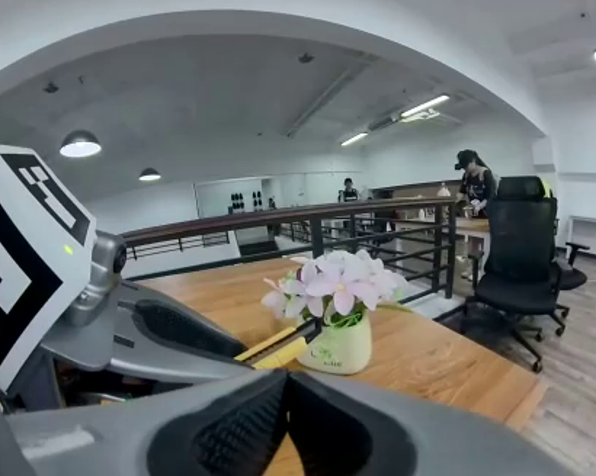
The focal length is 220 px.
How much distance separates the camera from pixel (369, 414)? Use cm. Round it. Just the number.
6
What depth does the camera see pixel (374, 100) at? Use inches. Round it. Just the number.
172
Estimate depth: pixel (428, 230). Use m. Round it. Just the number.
1.67
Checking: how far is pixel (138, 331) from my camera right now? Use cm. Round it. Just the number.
9
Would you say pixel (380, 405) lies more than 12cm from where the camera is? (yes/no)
No
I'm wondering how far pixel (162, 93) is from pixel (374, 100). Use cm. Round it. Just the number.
412
